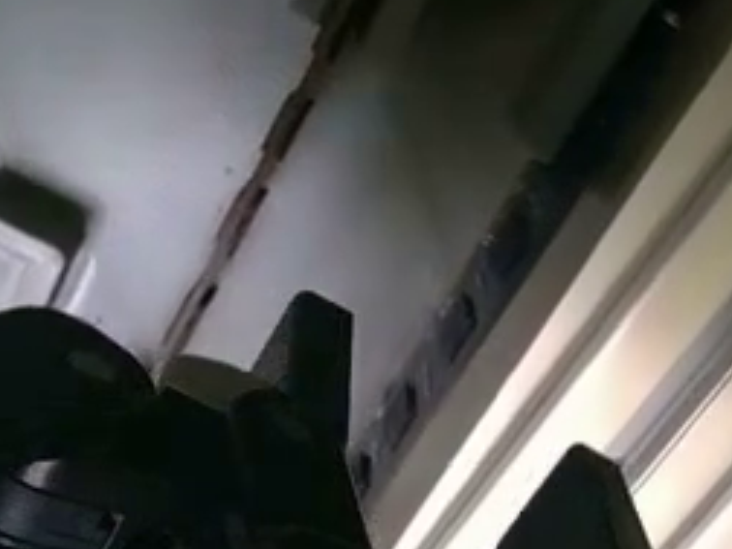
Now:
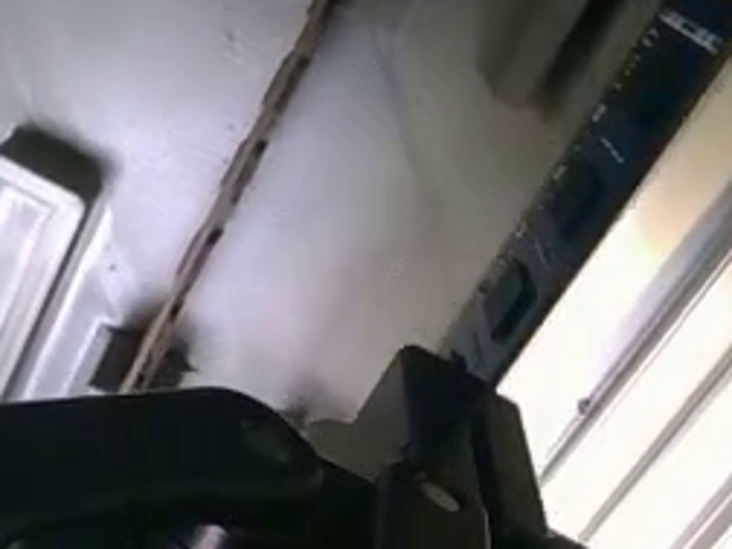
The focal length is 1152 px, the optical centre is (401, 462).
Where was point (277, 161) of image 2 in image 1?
[277, 211]
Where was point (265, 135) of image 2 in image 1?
[265, 182]
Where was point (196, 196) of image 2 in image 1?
[189, 248]
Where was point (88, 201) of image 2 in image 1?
[69, 254]
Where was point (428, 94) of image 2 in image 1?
[449, 135]
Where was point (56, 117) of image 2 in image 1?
[33, 162]
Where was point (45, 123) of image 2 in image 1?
[21, 168]
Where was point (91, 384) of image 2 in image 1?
hidden
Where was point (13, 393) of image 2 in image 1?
out of view
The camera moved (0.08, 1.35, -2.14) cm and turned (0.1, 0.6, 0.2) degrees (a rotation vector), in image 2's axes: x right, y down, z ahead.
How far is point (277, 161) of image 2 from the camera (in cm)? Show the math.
Match in image 1: (277, 211)
Lens distortion: small
Corrected for the turn = (277, 211) rotated by (-0.1, -0.6, -0.2) degrees = (264, 213)
Shift in y = 213 - 161 = 52 px
Pixels from centre = 213 - 462 = -249 px
Depth = (focal length * move down - pixels from centre * move ahead) / shift = (1152 * 1.35 - (-249) * (-2.14)) / 52 = (1555.2 - 532.86) / 52 = 1022.34 / 52 = 19.7 cm
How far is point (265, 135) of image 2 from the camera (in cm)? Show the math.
Match in image 1: (265, 182)
Lens distortion: small
Corrected for the turn = (265, 182) rotated by (-0.1, -0.6, -0.2) degrees = (252, 184)
Shift in y = 184 - 135 = 49 px
Pixels from centre = 184 - 462 = -278 px
Depth = (focal length * move down - pixels from centre * move ahead) / shift = (1152 * 1.35 - (-278) * (-2.14)) / 49 = (1555.2 - 594.92) / 49 = 960.28 / 49 = 19.6 cm
